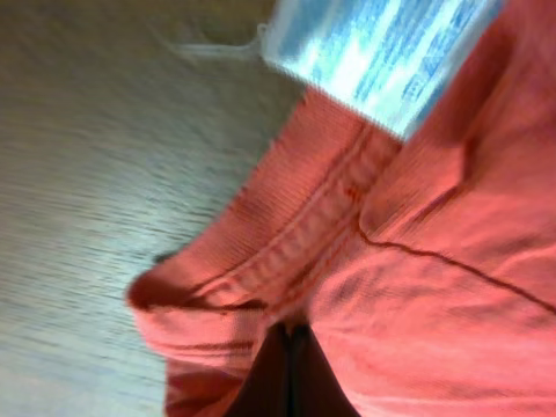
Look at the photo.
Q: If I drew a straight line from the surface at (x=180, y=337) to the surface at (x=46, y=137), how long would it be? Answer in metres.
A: Around 0.066m
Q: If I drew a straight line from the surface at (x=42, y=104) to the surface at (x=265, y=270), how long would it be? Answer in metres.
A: Around 0.070m
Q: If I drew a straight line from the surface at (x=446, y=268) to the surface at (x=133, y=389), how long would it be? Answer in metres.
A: Around 0.133m
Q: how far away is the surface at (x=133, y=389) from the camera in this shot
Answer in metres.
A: Around 0.152m
